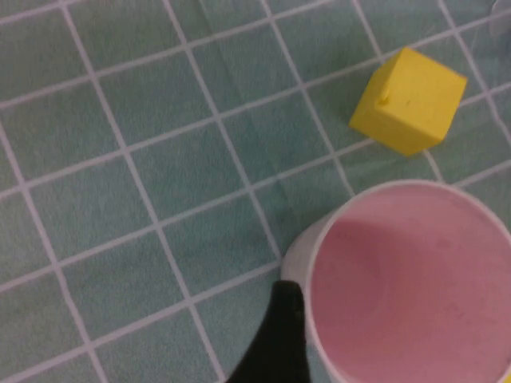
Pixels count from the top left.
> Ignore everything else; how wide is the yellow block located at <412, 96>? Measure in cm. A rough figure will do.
About 5cm
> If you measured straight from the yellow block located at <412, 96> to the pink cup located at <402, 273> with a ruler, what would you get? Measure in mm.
About 85mm
